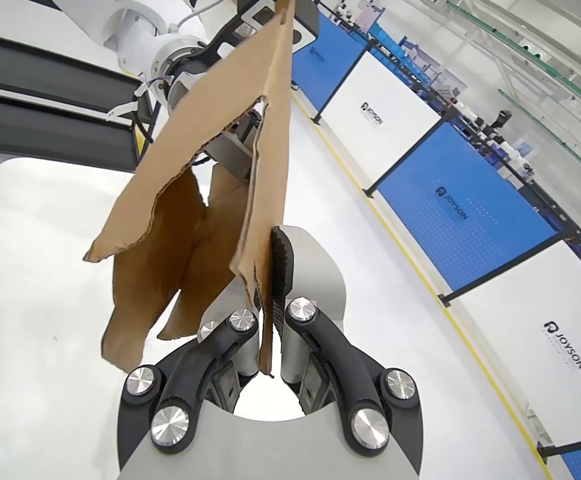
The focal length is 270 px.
Input: At what distance from the camera does the surface at x=536, y=89 appear, in centimetres? Just the number.
Output: 425
Input: distance camera the surface at x=91, y=68
Use centimetres. Just the number.
Output: 128
Input: Estimate the true distance between the surface at x=154, y=400 and the surface at x=91, y=68. Use centimetres. Just the number.
Output: 178
Input: Could you check which is nearer to the camera, the surface at x=422, y=63 or the surface at x=154, y=400?
Output: surface at x=154, y=400
